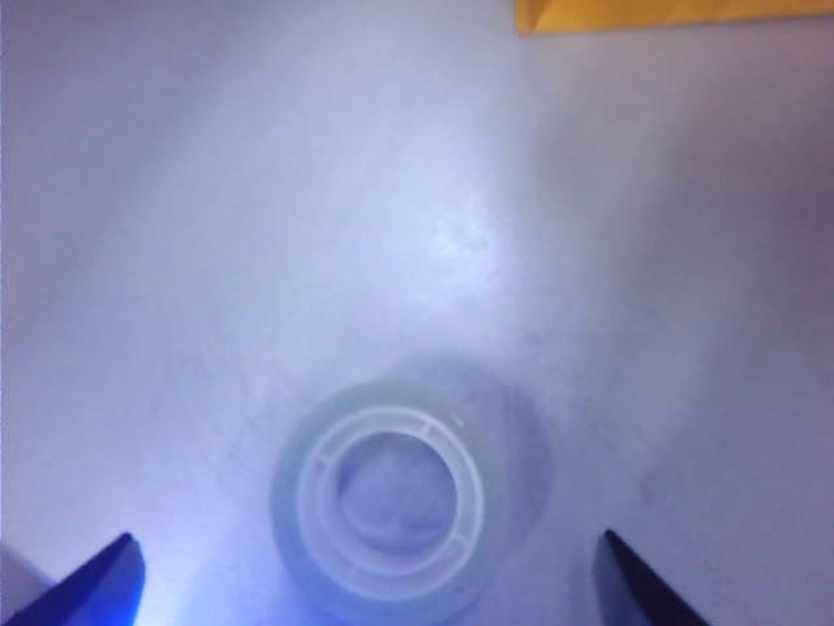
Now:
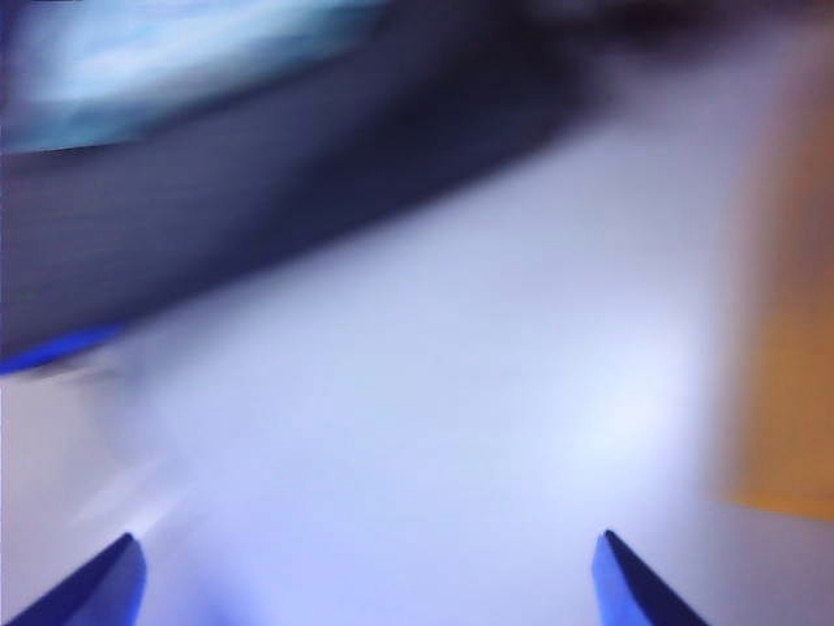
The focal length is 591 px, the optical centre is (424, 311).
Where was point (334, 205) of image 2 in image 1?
out of view
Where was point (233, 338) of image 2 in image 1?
out of view
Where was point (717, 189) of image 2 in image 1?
out of view
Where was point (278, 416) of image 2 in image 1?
out of view
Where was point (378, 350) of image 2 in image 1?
out of view
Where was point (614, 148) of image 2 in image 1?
out of view
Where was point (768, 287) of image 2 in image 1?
out of view
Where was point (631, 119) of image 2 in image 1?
out of view
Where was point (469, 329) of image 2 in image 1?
out of view
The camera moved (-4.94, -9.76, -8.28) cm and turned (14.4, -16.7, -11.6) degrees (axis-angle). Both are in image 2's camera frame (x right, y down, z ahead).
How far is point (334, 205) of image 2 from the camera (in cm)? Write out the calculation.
Same point in image 1: out of view, so can't triangulate
Depth by eye ≈ 33.1 cm
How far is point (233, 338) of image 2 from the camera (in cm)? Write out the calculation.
Same point in image 1: out of view, so can't triangulate
Depth by eye ≈ 33.5 cm
